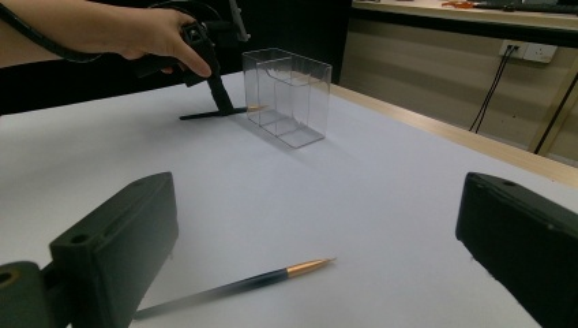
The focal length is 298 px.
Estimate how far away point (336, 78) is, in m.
1.444
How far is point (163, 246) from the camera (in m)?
0.078
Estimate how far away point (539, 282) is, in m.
0.066
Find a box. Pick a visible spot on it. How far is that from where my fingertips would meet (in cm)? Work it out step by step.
Where the fingertips would meet: pixel (311, 180), depth ≈ 11.2 cm
Box: pixel (289, 96), depth ≈ 35.9 cm
Ahead = object depth - fingertip depth = 35.9 - 11.2 = 24.7 cm
Right of the fingertips ≈ -0.7 cm
Down from the fingertips ≈ -8.8 cm
Straight-line distance = √(ahead² + right² + down²) = √(24.7² + (-0.7)² + (-8.8)²) = 26.2 cm
